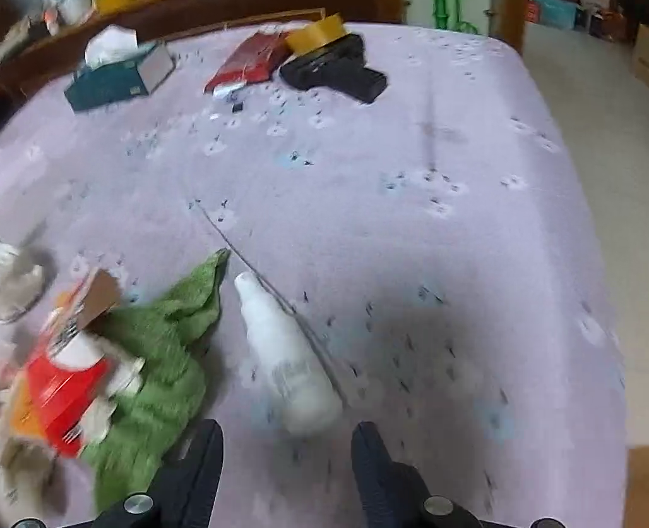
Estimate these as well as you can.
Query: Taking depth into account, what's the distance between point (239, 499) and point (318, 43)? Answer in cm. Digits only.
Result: 46.4
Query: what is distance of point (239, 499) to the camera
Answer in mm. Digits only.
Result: 165
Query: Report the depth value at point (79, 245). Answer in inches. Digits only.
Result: 11.5
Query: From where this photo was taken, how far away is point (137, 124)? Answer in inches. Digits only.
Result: 16.0
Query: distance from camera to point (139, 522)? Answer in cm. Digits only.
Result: 5.9
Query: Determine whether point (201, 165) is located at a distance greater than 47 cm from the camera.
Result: No.
